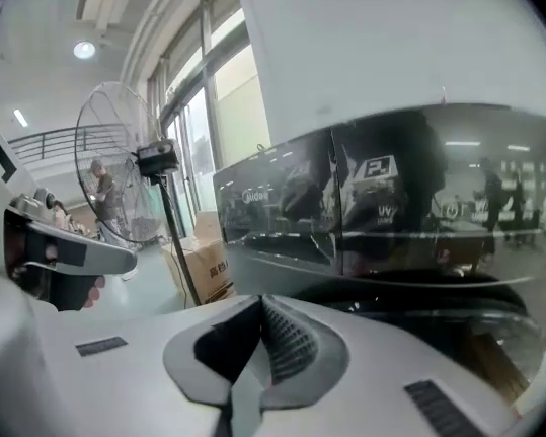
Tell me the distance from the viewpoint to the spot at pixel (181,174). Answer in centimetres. The spot at pixel (181,174) sits about 233.5 centimetres away.
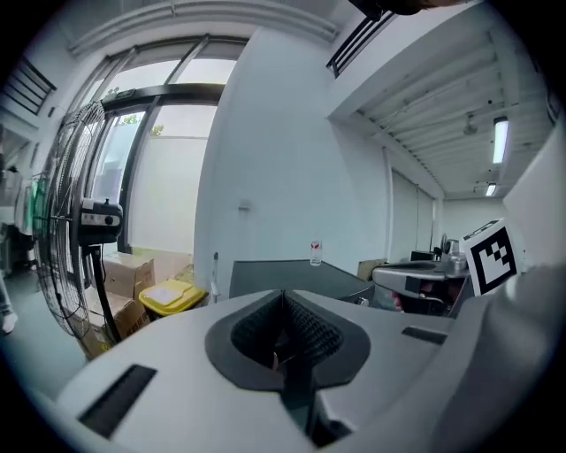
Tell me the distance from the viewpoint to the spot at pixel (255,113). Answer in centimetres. The spot at pixel (255,113) sits about 112.4 centimetres away.
